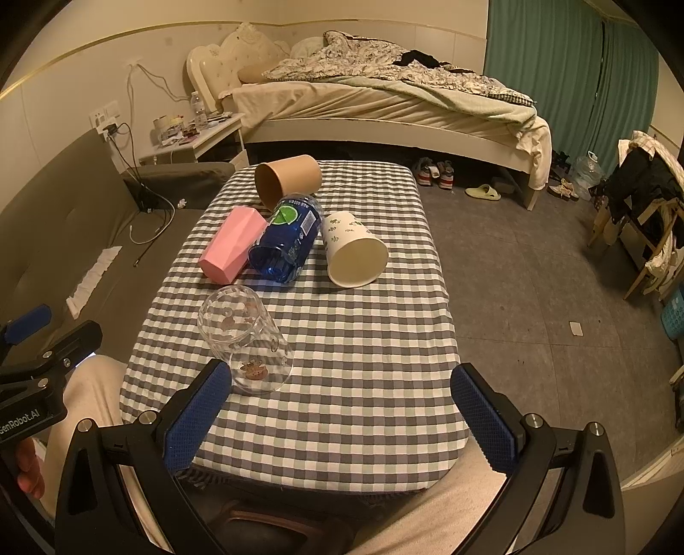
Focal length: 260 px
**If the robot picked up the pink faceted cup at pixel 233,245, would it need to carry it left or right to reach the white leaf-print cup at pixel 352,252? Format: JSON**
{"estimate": "right"}

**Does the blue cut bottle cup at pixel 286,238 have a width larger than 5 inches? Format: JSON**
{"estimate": false}

